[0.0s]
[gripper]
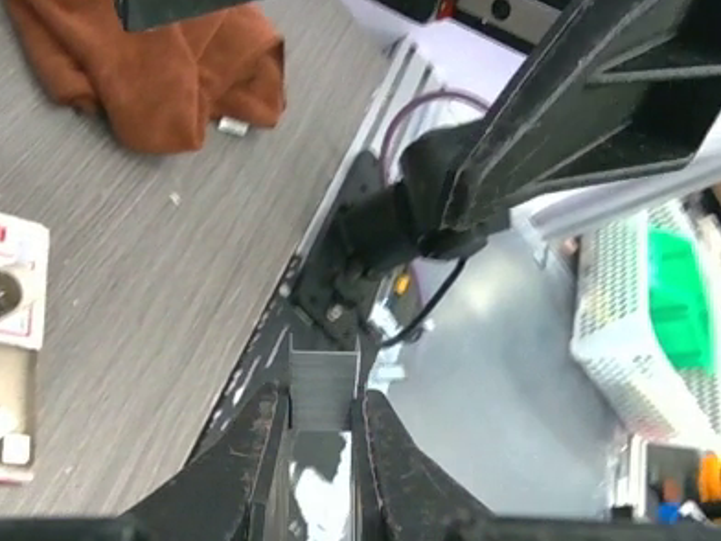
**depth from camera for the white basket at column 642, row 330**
approximately 79.6 cm

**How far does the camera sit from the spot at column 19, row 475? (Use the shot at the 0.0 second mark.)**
approximately 33.0 cm

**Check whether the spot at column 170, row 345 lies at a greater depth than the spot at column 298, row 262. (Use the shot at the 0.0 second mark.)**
no

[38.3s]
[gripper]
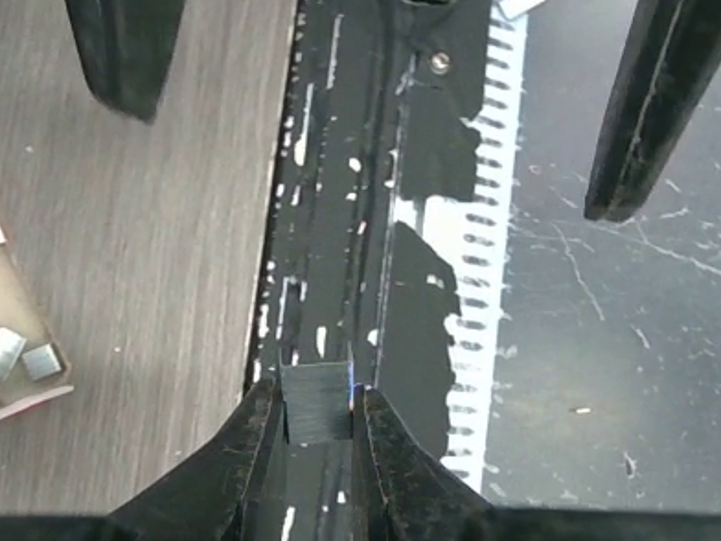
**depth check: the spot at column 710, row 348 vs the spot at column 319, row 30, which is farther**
the spot at column 710, row 348

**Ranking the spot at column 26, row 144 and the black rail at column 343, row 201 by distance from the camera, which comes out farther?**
the black rail at column 343, row 201

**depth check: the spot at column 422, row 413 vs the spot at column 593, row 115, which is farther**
the spot at column 593, row 115

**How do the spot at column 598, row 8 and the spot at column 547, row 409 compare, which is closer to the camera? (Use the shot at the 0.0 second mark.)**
the spot at column 598, row 8

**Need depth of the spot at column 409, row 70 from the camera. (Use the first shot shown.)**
approximately 79.4 cm

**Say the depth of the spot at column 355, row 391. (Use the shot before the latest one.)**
approximately 13.2 cm

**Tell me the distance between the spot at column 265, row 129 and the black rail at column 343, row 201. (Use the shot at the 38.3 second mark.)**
approximately 5.0 cm

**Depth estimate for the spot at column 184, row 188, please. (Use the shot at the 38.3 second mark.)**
approximately 32.7 cm

